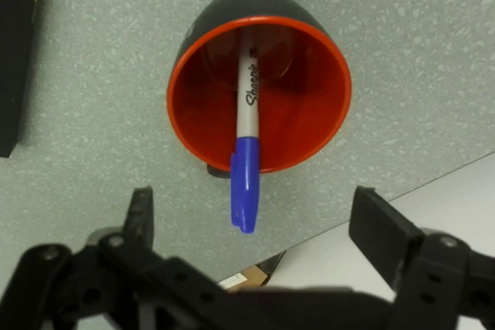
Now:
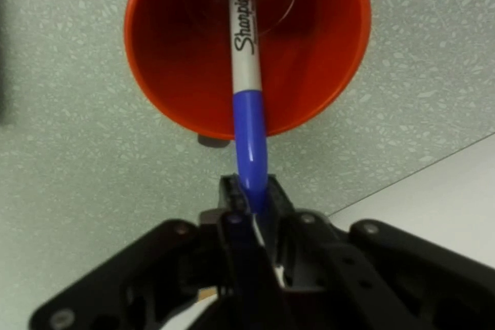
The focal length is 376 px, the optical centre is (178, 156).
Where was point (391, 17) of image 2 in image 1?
[363, 81]
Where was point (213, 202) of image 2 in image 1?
[207, 223]
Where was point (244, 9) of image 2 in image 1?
[255, 75]
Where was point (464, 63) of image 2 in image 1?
[419, 119]
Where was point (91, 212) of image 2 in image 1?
[94, 229]
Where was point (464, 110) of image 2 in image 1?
[419, 157]
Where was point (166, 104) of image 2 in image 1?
[191, 142]
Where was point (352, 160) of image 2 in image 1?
[329, 193]
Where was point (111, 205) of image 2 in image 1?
[113, 223]
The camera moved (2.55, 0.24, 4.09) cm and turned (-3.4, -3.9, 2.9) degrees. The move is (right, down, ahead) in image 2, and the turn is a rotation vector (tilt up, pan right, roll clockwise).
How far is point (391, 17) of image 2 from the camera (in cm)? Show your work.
Match in image 1: (363, 81)
Lens distortion: small
With the camera's turn undone = (363, 81) rotated by (3.4, 3.9, -2.9) degrees = (394, 44)
Shift in y = 44 − 17 = 27 px
Pixels from centre = 44 − 156 = -112 px
Depth = (focal length × move down − pixels from centre × move ahead) / shift = (376 × 0.24 − (-112) × 4.09) / 27 = (90.24 − (-458.08)) / 27 = 548.32 / 27 = 20.3 cm
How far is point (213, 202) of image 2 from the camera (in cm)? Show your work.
Match in image 1: (207, 223)
Lens distortion: small
With the camera's turn undone = (207, 223) rotated by (3.4, 3.9, -2.9) degrees = (235, 198)
Shift in x = 235 − 213 = 22 px
Pixels from centre = 235 − 178 = 57 px
Depth = (focal length × move right − pixels from centre × move ahead) / shift = (376 × 2.55 − 57 × 4.09) / 22 = (958.8 − 233.13) / 22 = 725.67 / 22 = 33.0 cm
